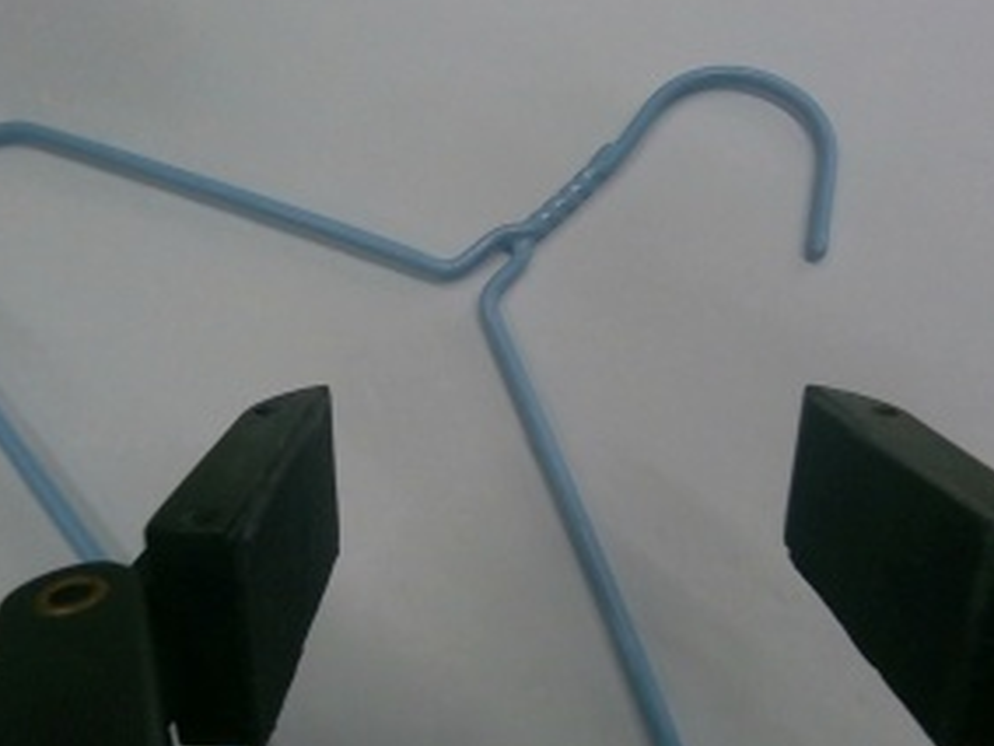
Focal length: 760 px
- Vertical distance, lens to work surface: 6.1 inches
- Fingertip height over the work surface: 1.9 inches
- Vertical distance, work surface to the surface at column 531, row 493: 0.0 inches
